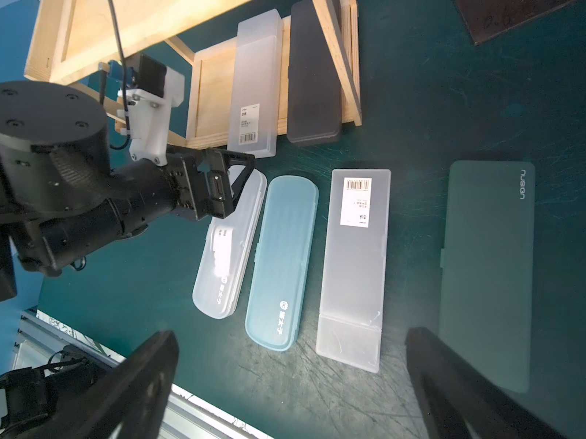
Of the dark green case at <487, 252> and the frosted barcode case at <348, 342>, the manipulator's fingertips sit nearer to the frosted barcode case.
